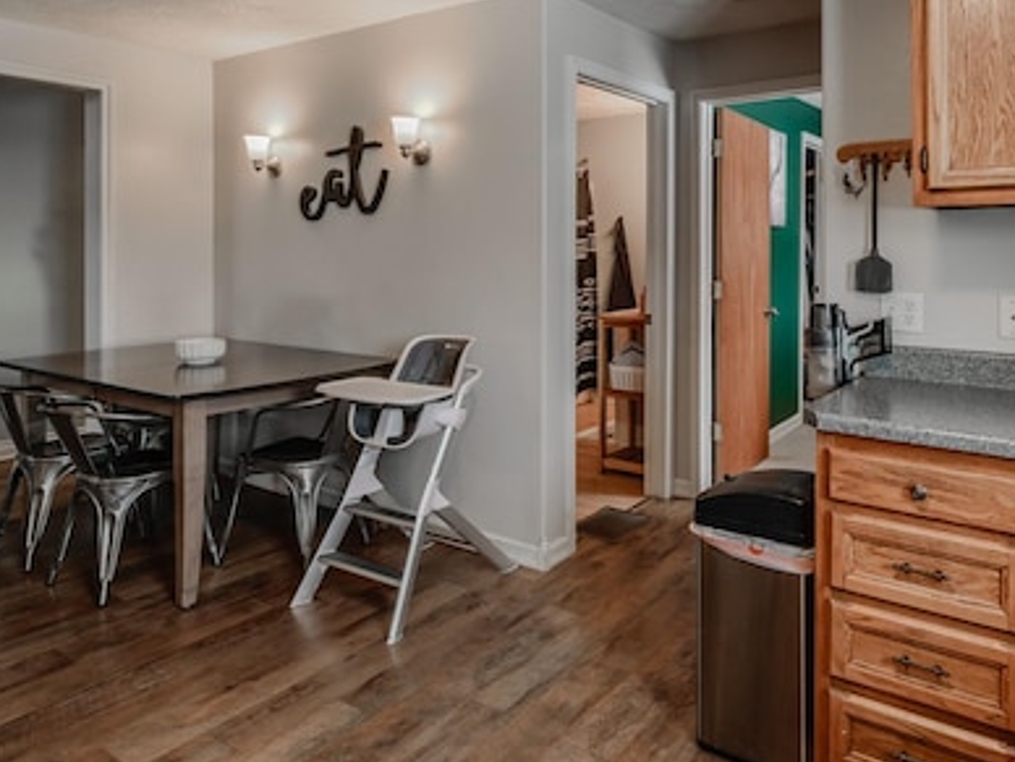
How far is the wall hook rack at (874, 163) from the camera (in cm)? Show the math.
Edge pixels: (837, 160), (912, 160)
True size ≈ 22.3 cm
Apparent size = 912 − 837 = 75 px
Focal length ≈ 810 px
Distance from the camera = focal length × true size ÷ apparent size = 810 × 22.3 ÷ 75 = 240.8 cm
